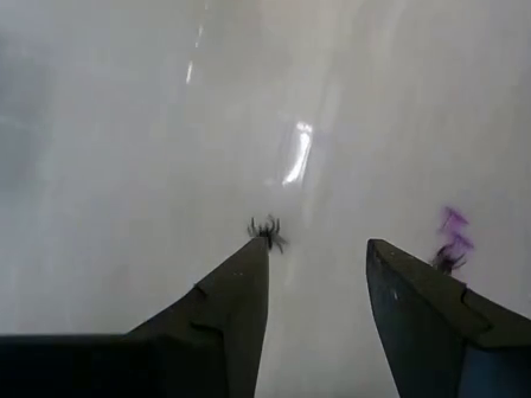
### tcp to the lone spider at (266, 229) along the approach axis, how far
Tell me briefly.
0.170 meters ahead.

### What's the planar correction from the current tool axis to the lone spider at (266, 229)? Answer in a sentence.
Move the gripper 0.025 meters left and 0.074 meters down.

